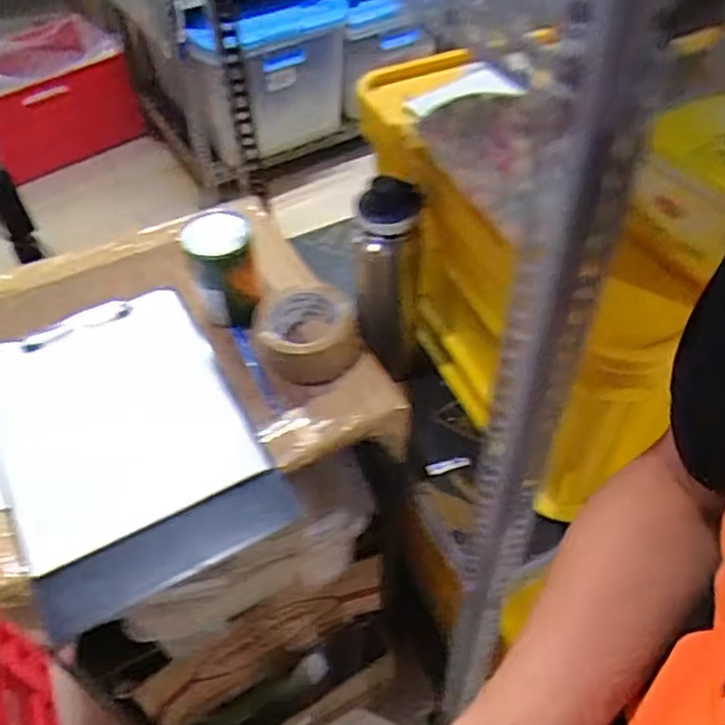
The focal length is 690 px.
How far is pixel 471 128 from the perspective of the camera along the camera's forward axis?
67.5 cm

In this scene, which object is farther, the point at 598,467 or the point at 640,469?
the point at 598,467

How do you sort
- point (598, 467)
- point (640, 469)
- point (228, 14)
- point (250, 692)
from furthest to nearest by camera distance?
1. point (228, 14)
2. point (250, 692)
3. point (598, 467)
4. point (640, 469)

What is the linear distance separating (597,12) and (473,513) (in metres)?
0.55

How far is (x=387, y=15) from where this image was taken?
2.22m

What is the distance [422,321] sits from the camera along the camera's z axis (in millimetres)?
852

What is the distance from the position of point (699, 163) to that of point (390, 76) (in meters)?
0.42

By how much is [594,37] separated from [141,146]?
2.61 meters

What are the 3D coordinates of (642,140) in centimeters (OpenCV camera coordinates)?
(13.2, -10.5, 32.5)

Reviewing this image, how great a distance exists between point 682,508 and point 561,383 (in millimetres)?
107

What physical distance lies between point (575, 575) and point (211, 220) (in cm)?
51.0

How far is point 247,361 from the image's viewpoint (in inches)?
31.02

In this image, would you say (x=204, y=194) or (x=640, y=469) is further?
(x=204, y=194)

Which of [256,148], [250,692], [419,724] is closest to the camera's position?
[250,692]

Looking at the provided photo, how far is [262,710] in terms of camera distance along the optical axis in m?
1.12

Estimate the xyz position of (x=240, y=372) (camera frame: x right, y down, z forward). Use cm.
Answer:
(-13.2, 1.1, 74.7)

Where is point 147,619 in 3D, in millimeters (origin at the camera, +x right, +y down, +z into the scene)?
(-215, 257, 688)

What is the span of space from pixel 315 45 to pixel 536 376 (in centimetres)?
202.3

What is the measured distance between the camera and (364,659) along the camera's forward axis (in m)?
1.15

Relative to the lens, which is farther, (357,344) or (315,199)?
(315,199)

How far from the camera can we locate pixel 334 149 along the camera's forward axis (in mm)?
2653

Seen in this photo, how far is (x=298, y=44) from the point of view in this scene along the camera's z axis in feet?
6.94

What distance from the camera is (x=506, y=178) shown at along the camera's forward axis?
2.075ft
